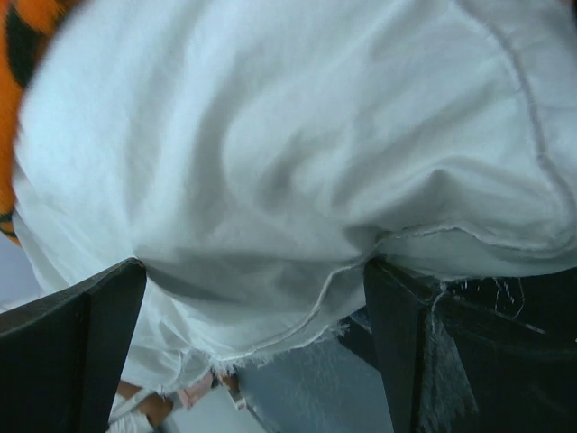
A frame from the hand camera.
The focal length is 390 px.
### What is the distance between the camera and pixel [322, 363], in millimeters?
499 mm

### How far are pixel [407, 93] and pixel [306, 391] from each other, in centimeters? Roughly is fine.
56 cm

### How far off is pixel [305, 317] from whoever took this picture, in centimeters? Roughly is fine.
14 cm

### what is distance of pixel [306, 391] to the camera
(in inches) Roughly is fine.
23 in

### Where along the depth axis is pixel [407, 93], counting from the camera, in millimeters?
100 mm

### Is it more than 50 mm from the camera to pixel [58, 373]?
Yes

